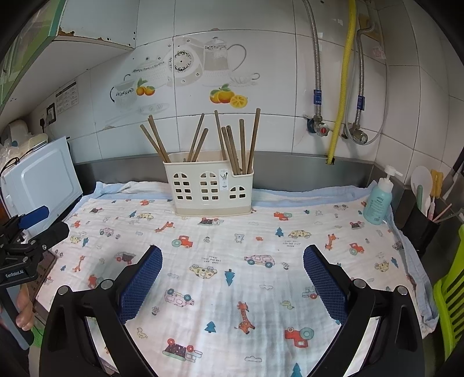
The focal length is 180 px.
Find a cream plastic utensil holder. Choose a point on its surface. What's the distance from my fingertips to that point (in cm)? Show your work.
Where the fingertips would meet: at (232, 246), depth ~ 12.9 cm
Cream plastic utensil holder: at (205, 187), depth ~ 38.8 cm
Ahead = object depth - fingertip depth = 38.8 - 12.9 = 25.9 cm
Right of the fingertips ~ -5.8 cm
Down from the fingertips ~ -5.8 cm
Straight-line distance = sqrt(ahead**2 + right**2 + down**2) = sqrt(25.9**2 + (-5.8)**2 + (-5.8)**2) = 27.2 cm
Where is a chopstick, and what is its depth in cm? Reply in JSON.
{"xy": [255, 126], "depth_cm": 30.4}
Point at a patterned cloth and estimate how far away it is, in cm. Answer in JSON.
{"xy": [232, 302], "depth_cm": 24.3}
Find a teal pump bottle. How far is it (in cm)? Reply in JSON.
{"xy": [379, 200], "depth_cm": 34.7}
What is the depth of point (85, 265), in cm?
27.5
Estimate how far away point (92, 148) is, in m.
0.507
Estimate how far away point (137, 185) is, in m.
0.515
